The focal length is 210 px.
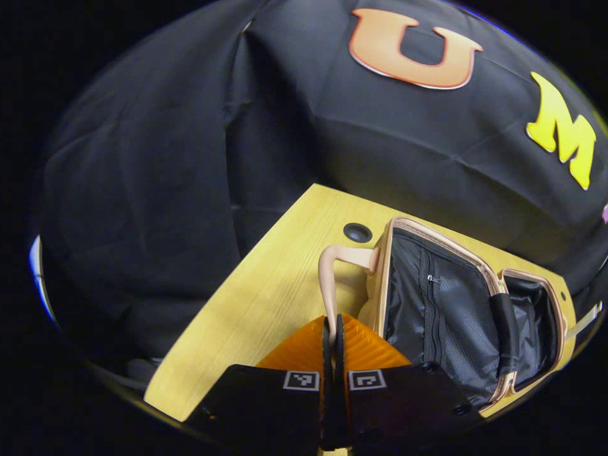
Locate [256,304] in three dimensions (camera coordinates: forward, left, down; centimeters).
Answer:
(20.4, 5.5, 9.6)

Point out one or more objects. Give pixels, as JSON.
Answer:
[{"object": "suitcase handle", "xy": [327, 277]}]

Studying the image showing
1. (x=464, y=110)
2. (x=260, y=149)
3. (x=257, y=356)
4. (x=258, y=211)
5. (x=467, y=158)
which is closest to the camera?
(x=257, y=356)

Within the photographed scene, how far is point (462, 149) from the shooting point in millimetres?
300

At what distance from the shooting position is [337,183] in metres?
0.476

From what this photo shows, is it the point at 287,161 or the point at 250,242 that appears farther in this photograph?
the point at 250,242

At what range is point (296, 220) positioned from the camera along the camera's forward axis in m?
0.337

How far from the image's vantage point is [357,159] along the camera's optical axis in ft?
1.372

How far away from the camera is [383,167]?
40.6 centimetres

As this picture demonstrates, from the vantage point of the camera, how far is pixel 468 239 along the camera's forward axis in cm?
39.1

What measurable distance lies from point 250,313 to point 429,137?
1.545ft

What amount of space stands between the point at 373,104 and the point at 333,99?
88mm

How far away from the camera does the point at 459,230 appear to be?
0.414 metres

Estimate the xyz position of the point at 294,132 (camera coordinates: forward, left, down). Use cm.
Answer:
(42.2, 3.1, -25.4)

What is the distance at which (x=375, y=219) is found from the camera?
375 mm

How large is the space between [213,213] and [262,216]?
160mm

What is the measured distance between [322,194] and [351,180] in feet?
0.295

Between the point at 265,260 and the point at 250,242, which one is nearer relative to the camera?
the point at 265,260
